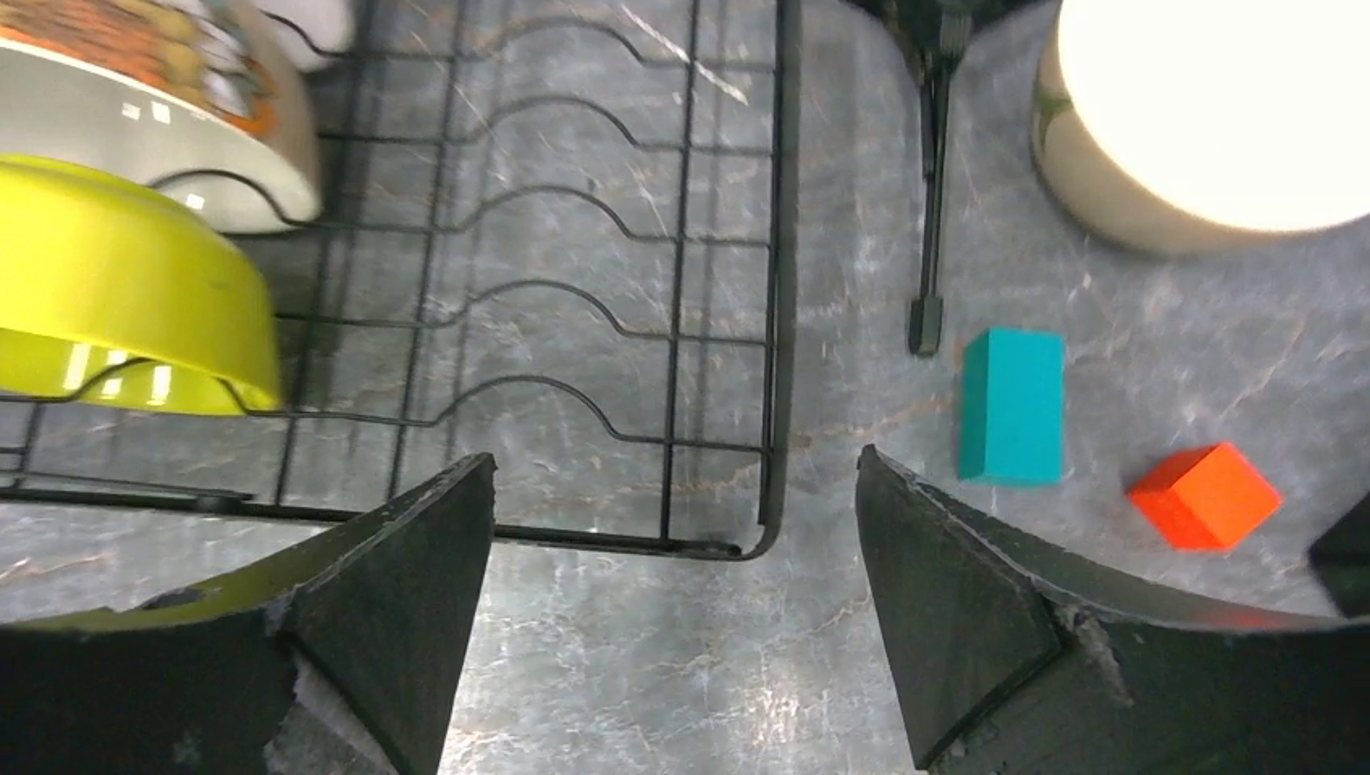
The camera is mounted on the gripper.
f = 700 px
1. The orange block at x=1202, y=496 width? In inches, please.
1.4 inches
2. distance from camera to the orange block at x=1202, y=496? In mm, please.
218 millimeters
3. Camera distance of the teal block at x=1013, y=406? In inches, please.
8.9 inches
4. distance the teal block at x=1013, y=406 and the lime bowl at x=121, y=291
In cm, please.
25.3 centimeters
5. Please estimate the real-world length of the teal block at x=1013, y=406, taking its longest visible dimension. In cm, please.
5.2 centimeters
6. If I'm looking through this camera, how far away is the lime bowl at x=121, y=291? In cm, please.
16.9 centimeters
